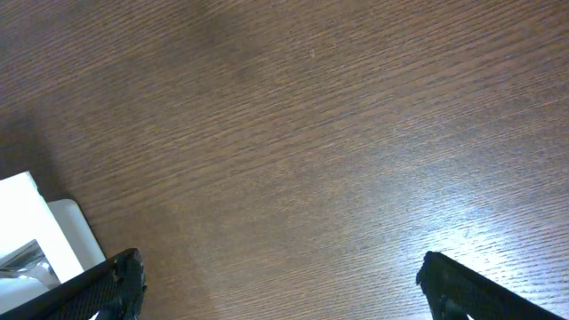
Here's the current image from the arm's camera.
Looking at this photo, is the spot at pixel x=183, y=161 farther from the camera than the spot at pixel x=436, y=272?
yep
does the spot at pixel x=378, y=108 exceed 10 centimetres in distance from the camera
yep
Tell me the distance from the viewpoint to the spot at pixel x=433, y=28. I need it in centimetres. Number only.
18.2
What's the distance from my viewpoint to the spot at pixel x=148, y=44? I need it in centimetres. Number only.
20.0
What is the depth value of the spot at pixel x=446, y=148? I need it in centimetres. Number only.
19.7
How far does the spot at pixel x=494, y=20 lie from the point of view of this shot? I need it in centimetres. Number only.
17.8
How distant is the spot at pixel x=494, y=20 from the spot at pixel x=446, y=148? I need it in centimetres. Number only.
8.4
